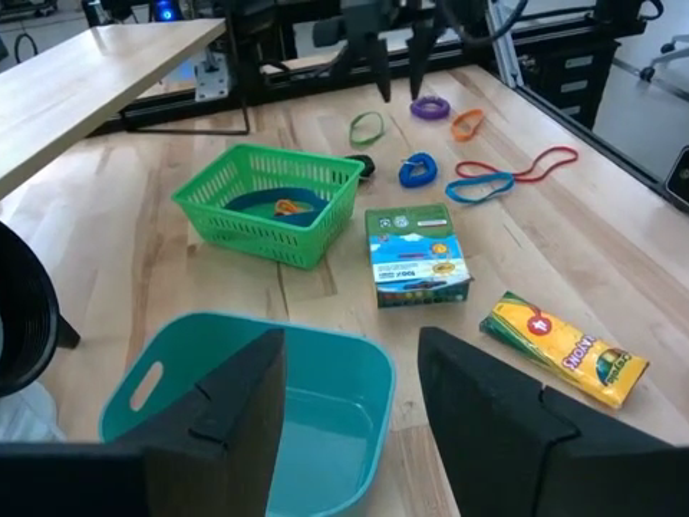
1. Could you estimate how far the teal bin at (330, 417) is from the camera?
Roughly 29.9 cm.
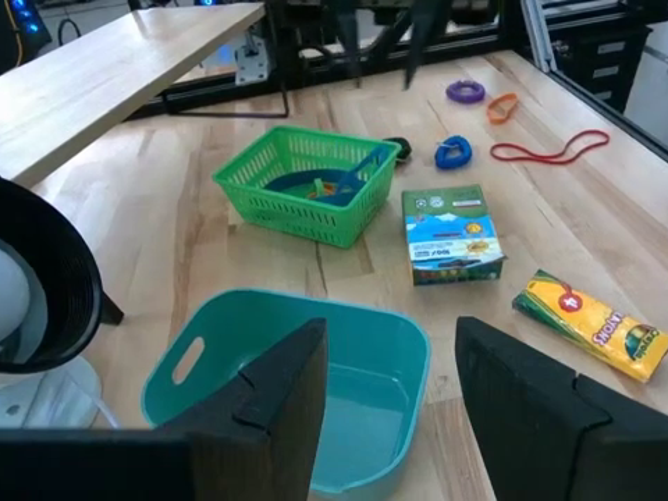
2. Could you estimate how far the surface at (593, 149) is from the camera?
Roughly 47.1 cm.
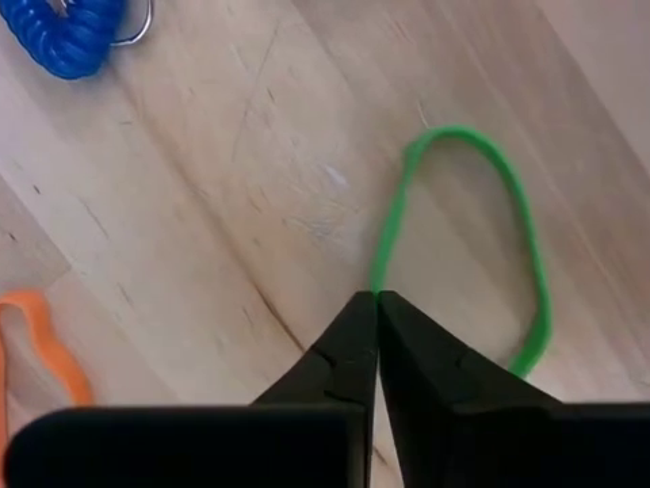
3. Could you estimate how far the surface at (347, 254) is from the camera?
Roughly 11.7 cm.
